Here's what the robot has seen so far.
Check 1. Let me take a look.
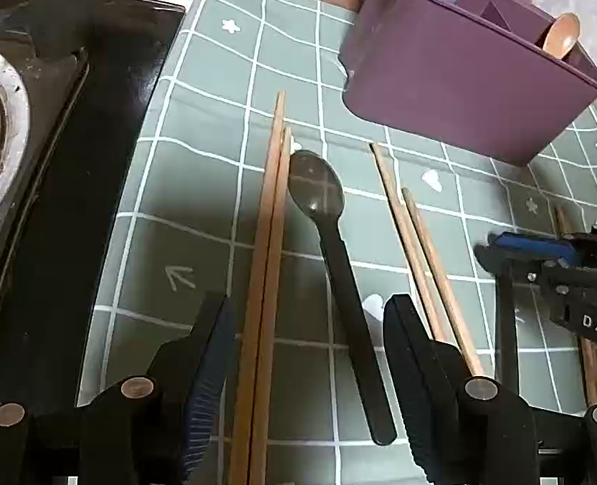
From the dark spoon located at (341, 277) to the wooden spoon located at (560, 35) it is 27.3 cm.
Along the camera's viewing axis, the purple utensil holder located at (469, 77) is 25.9 cm out.
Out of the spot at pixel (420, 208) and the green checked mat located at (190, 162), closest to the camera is the green checked mat located at (190, 162).
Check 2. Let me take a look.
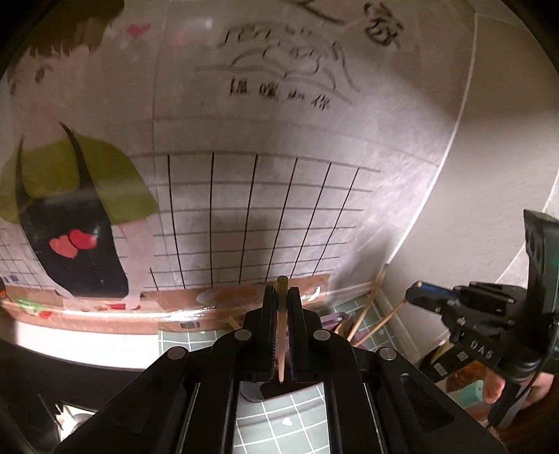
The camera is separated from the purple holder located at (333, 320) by 30.2 cm.
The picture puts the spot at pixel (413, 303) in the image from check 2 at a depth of 16.4 cm.
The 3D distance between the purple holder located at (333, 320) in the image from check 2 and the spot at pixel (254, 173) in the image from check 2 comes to 23.7 cm.
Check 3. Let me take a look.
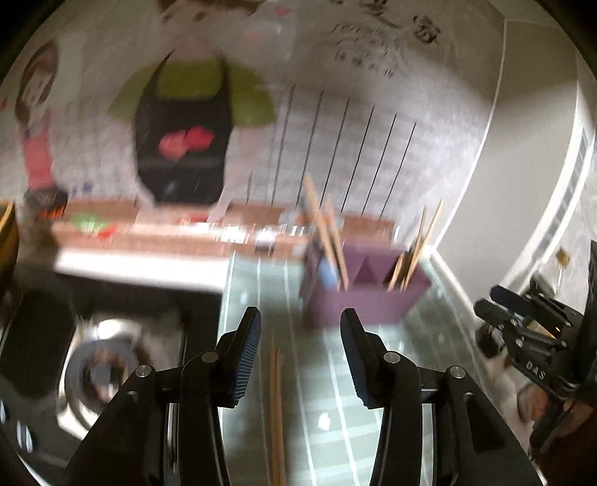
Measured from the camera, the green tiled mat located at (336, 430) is 21.9 cm away.
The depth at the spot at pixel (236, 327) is 30.6 cm.
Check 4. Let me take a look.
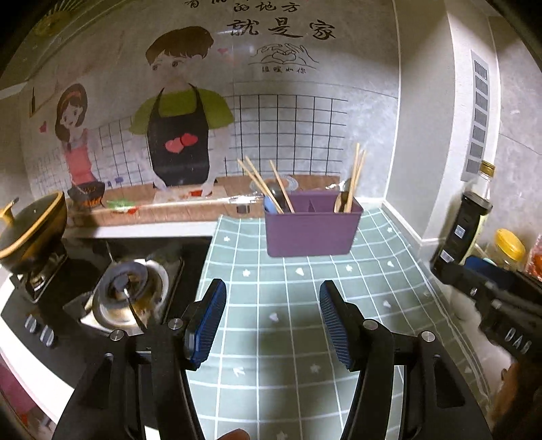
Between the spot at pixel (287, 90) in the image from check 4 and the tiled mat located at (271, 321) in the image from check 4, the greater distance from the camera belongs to the spot at pixel (287, 90) in the image from check 4.
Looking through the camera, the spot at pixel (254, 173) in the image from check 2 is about 20.2 cm away.
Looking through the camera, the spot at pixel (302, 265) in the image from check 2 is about 32.1 cm away.
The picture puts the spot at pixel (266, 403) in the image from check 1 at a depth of 17.6 cm.
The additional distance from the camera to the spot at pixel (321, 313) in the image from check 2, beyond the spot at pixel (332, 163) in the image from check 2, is 19.9 cm.
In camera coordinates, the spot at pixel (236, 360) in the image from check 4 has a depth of 24.1 cm.
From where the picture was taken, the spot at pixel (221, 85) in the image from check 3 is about 23.8 cm away.
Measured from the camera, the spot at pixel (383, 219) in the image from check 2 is 31.5 cm away.
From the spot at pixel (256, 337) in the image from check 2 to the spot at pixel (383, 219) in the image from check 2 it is 29.9 cm.
